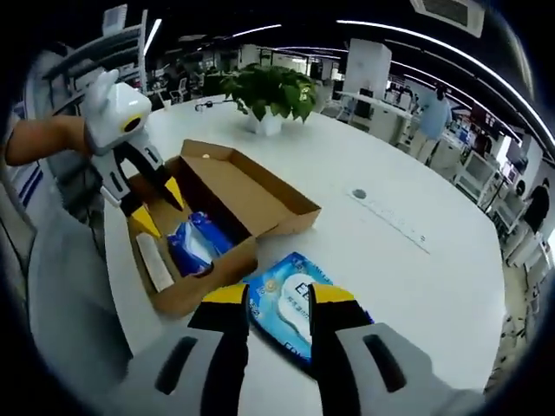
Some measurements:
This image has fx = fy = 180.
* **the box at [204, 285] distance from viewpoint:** 19.9 centimetres
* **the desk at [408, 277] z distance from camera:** 27.2 centimetres
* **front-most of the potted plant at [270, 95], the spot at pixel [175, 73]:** the potted plant at [270, 95]
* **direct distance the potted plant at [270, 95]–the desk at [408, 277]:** 65.1 centimetres
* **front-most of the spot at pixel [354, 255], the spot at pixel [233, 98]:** the spot at pixel [354, 255]
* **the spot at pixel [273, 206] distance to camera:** 34.2 centimetres
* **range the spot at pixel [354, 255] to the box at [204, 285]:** 26.0 centimetres
